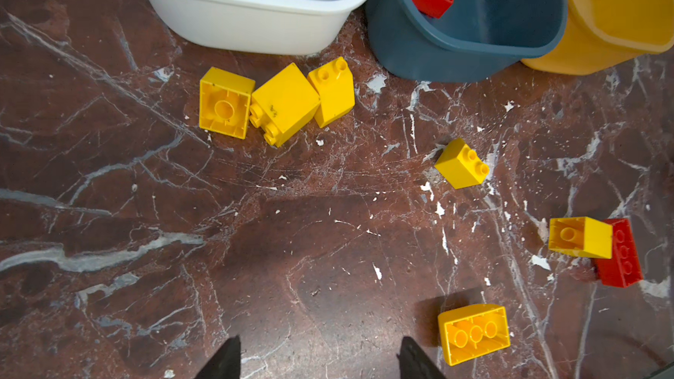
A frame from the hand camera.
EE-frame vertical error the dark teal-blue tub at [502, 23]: up 12.6 cm
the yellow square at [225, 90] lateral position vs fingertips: left 6.0 cm
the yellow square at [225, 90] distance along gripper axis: 11.8 cm
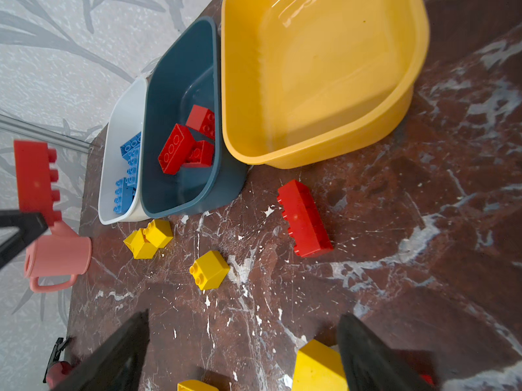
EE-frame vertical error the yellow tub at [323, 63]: up 10.3 cm
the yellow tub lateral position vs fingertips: right 8.6 cm
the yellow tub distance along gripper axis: 20.9 cm
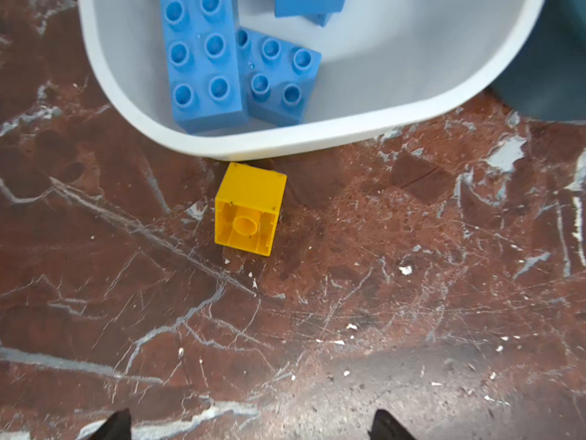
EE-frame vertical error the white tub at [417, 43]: up 10.7 cm
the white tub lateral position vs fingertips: right 8.7 cm
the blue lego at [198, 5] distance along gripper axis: 9.5 cm
